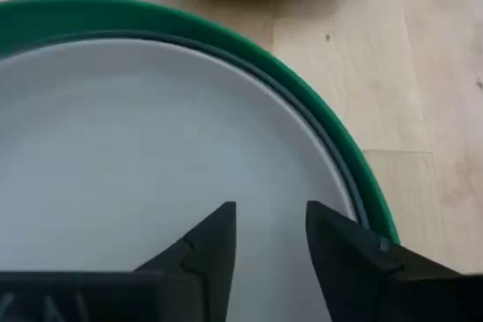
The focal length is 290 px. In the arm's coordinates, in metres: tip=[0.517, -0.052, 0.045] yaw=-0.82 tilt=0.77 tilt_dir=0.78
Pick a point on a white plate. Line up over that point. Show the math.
White plate: pixel (115, 142)
Going straight down, the gripper lands at: (268, 220)
Error right in the image ≈ -0.069 m
Error up in the image ≈ 0.036 m
Image right, in the arm's axes = (cos(yaw), sin(yaw)) = (cos(-0.82), sin(-0.82)) = (0.682, -0.731)
Image up, in the arm's axes = (-sin(yaw), cos(yaw)) = (0.731, 0.682)
Move = error right × image right + error up × image up = -0.069 × (0.682, -0.731) + 0.036 × (0.731, 0.682) = (-0.021, 0.075) m
Target = tip + move = (0.517, -0.052) + (-0.021, 0.075) = (0.496, 0.023) m
Distance to move = √((-0.021)² + 0.075²) = 0.078 m
Already lined up (within 0.02 m)? 0.078 ≥ 0.02, so no
